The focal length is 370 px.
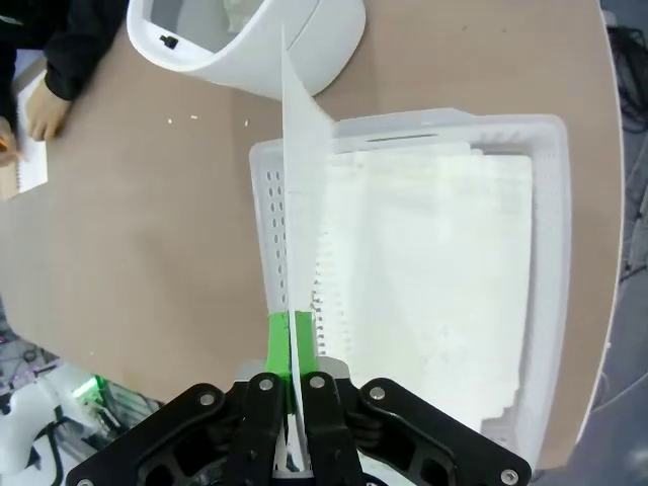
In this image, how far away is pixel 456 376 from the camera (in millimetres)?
310

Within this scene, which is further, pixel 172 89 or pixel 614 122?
pixel 172 89

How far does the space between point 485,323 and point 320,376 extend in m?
0.231

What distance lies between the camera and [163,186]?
15.38 inches

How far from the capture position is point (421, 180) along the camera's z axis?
28.8 centimetres

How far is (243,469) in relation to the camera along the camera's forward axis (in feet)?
0.224

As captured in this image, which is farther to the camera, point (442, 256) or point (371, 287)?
point (371, 287)

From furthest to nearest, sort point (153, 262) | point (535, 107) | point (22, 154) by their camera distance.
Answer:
point (22, 154)
point (153, 262)
point (535, 107)

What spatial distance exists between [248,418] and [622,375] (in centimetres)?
139.9

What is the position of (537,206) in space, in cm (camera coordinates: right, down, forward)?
(16.4, -3.5, 25.1)

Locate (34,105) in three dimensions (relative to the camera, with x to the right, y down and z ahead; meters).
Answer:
(-0.444, -0.223, 0.404)

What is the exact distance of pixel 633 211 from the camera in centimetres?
83.2

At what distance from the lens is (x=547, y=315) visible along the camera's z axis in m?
0.219

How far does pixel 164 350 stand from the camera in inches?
17.65

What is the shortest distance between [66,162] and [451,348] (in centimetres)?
58.3

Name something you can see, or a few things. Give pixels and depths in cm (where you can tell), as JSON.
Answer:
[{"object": "white lattice basket", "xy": [265, 203], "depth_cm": 29.7}, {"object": "white bin", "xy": [254, 42], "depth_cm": 18.1}, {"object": "paper", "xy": [292, 182]}]

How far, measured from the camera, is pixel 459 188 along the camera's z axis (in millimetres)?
278

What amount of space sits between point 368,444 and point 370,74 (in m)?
0.281
